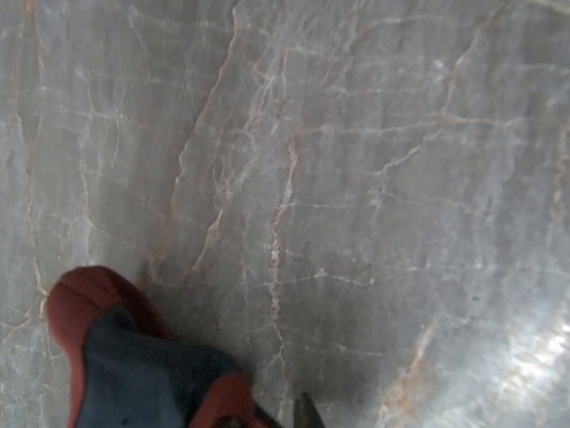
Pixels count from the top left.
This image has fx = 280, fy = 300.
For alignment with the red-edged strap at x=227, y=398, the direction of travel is left.
